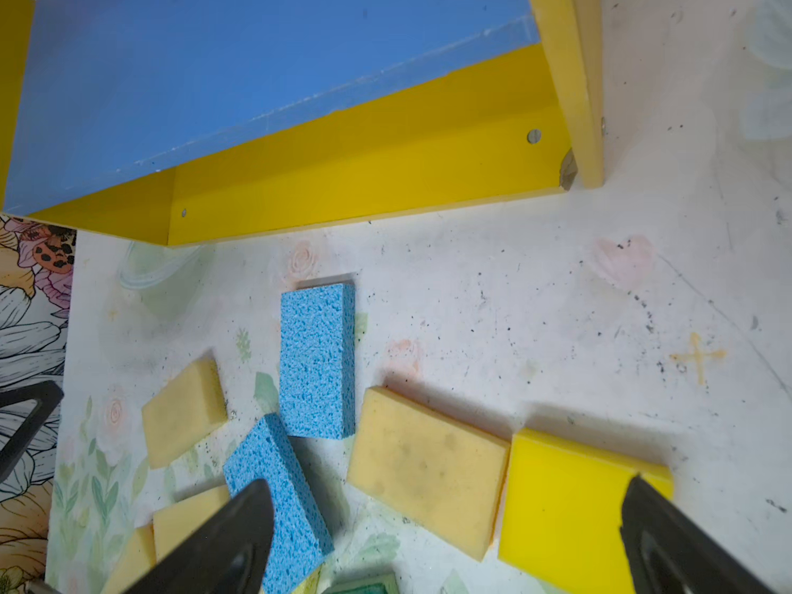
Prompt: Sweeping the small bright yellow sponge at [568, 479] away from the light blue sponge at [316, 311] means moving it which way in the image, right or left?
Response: Right.

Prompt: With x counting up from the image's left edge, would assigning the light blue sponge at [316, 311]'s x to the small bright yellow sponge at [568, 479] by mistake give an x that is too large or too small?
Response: Too small.

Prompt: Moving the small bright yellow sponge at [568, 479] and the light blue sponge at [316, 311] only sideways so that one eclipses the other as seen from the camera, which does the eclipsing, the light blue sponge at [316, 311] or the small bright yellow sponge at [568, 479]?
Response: The small bright yellow sponge.

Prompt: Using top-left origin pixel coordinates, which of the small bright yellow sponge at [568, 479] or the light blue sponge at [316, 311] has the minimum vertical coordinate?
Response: The light blue sponge.

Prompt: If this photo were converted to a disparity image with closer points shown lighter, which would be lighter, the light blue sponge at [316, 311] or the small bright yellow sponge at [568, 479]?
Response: The small bright yellow sponge.

